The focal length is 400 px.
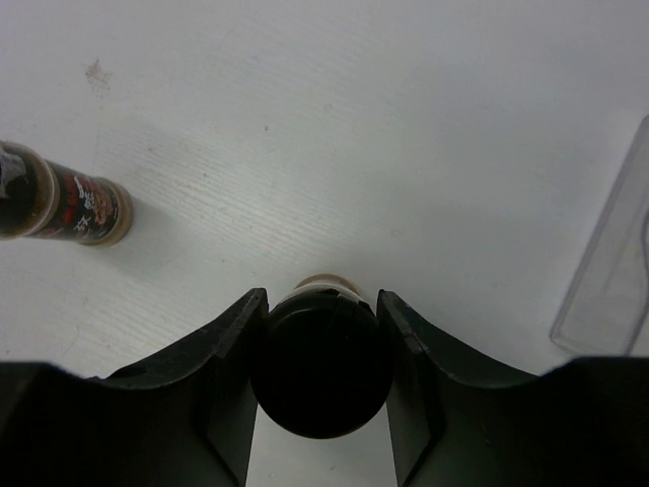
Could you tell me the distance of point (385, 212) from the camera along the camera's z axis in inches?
9.39

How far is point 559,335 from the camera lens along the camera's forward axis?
0.775 ft

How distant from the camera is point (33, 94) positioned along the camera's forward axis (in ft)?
0.778

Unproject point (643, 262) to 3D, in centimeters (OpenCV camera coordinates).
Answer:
(19.6, 1.2, 24.0)

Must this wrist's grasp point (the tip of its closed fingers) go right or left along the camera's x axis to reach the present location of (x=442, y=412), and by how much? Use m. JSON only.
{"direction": "right", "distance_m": 0.020}

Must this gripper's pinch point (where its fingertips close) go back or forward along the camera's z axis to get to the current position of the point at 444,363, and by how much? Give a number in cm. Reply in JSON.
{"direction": "back", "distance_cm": 7.1}

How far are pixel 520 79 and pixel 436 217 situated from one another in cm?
10.1

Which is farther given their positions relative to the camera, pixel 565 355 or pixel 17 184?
pixel 565 355

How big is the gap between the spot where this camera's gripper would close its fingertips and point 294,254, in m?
0.090

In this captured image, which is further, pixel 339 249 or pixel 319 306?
pixel 339 249

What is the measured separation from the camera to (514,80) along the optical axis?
24.4 cm

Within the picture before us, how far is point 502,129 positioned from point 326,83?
0.365 ft

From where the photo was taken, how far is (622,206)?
0.241 m

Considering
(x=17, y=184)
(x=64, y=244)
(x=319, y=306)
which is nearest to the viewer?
(x=319, y=306)

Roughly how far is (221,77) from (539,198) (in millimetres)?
206

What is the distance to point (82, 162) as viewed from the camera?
23.6 cm

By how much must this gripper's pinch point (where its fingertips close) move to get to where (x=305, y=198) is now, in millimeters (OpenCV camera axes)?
(-9, -47, 89)

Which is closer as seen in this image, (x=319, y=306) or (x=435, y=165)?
(x=319, y=306)

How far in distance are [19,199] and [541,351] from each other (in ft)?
0.893

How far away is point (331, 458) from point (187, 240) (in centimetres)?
15.2

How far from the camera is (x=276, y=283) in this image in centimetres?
23.5

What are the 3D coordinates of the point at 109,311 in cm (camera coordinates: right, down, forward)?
(-12.4, 4.1, 23.2)

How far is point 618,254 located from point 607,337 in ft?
0.166

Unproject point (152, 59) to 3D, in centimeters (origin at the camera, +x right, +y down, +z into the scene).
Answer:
(-10.2, -11.1, 24.0)

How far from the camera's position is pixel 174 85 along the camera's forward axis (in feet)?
0.785

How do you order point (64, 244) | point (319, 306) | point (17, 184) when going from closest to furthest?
1. point (319, 306)
2. point (17, 184)
3. point (64, 244)

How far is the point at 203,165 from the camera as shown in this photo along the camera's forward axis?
0.237 m
